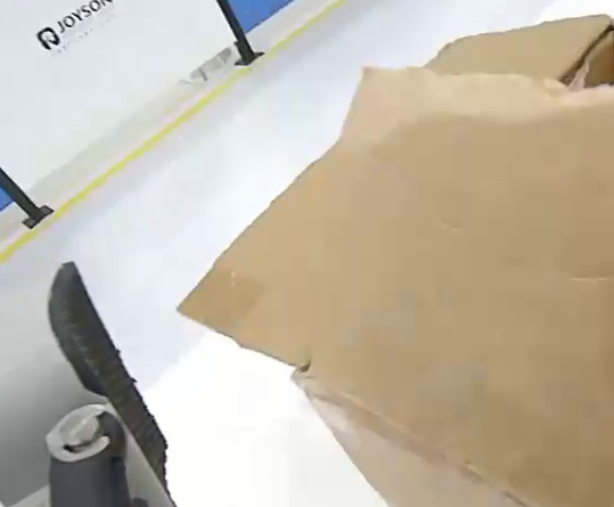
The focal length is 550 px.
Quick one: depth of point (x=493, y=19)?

2.5 metres.

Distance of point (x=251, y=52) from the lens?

3.2 metres.

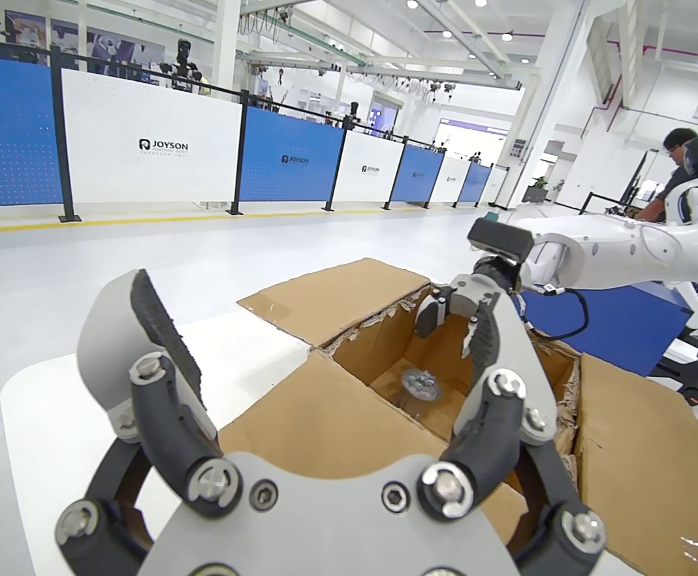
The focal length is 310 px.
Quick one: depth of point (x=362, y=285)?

0.4 metres.

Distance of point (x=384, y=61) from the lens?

7.8 metres.

